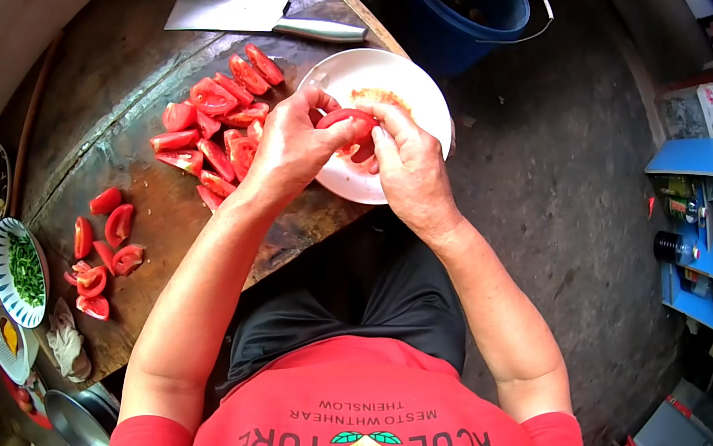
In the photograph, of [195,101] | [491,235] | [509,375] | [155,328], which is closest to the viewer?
[155,328]

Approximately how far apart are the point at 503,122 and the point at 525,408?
38.85 inches

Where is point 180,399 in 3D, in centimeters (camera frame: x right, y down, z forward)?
(-15.0, 15.5, 20.4)

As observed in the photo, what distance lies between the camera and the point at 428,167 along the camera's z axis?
0.234 meters

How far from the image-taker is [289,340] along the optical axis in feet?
1.313

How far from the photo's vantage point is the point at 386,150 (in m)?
0.256

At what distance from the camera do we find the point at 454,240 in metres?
0.244

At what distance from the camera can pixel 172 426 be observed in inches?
6.66

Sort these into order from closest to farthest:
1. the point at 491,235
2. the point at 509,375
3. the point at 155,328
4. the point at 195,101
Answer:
the point at 155,328
the point at 509,375
the point at 195,101
the point at 491,235

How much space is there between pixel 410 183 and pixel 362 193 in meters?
0.113

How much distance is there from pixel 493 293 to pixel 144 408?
31.2cm

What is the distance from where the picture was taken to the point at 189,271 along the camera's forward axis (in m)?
0.217

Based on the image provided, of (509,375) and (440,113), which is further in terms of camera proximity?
(440,113)

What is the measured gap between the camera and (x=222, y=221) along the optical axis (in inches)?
8.64

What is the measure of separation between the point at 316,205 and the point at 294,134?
13.7 cm

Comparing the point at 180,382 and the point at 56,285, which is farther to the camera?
the point at 56,285

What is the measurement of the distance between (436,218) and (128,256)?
38.3cm

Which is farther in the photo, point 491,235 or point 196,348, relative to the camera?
point 491,235

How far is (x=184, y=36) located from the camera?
12.77 inches

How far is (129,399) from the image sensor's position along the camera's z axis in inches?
6.85

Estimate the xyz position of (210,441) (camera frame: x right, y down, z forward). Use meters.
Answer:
(-0.106, 0.168, 0.171)

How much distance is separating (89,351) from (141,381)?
1.055ft

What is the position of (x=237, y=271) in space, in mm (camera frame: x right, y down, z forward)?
(-98, 40, 240)
